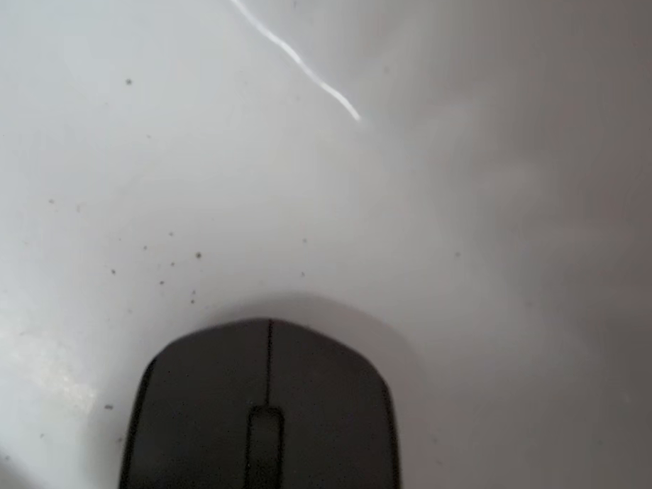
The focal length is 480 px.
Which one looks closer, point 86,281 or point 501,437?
point 86,281

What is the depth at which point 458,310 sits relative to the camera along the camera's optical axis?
4.75 inches

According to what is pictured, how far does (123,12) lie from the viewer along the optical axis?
10.2 centimetres

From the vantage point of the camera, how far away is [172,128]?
0.344ft

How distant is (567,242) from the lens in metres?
0.125

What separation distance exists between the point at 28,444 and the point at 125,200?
0.206 ft

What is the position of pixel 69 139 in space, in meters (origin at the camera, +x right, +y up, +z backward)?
(-0.059, 0.023, -0.100)

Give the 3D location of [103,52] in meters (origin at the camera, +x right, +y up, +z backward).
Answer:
(-0.050, 0.040, -0.101)

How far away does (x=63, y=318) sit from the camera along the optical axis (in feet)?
0.336

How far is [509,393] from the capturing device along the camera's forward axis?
125 millimetres

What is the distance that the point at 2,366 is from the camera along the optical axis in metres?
0.101

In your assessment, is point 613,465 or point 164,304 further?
point 613,465

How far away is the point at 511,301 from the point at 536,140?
0.112 feet

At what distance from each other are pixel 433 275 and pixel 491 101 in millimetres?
37

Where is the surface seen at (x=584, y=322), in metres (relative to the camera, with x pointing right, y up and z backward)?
(0.058, -0.018, -0.127)

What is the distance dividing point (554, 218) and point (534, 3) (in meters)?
0.043

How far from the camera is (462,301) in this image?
121 mm

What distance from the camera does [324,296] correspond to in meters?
0.114

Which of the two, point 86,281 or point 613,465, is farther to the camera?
point 613,465

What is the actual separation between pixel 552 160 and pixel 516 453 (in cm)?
6.5

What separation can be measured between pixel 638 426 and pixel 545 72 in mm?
81
